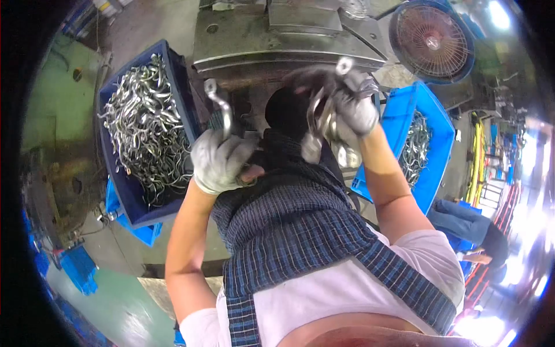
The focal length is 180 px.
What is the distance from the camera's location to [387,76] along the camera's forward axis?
1.15m

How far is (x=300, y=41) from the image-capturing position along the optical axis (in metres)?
0.28

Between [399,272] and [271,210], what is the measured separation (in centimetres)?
25.3

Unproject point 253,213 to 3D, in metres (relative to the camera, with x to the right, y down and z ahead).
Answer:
(-0.080, 0.092, 0.356)

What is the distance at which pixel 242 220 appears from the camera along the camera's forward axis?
36.4cm

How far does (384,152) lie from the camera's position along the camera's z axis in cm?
26.4

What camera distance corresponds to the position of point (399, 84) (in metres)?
1.16

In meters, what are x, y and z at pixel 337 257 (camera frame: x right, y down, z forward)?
(0.052, 0.104, 0.186)

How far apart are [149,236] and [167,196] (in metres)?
0.60

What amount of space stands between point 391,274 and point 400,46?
92.9 centimetres

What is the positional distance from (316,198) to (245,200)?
0.17 m

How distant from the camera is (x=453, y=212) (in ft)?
3.60

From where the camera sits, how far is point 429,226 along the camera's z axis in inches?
8.78

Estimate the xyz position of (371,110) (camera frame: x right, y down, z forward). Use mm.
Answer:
(109, -80, 220)

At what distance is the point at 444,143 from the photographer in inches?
22.10

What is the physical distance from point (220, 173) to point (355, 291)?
0.21 metres

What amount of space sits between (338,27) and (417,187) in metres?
0.66

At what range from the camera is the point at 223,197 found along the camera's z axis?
0.42 meters
